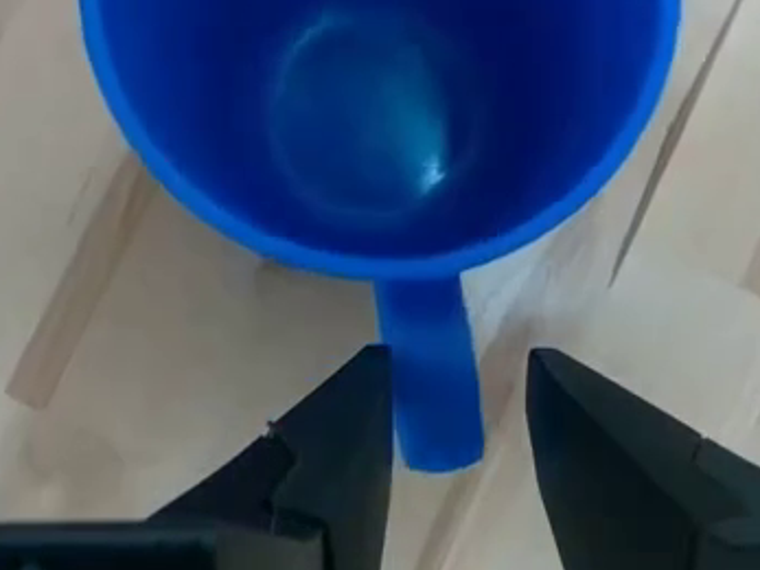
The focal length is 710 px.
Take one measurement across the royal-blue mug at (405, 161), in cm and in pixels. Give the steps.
Actual size ≈ 6.6 cm
Edge pixels: (143, 161), (620, 161)
Apparent size = 620 − 143 = 477 px
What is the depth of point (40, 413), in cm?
18.4
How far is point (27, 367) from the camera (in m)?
0.185
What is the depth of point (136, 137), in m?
0.096
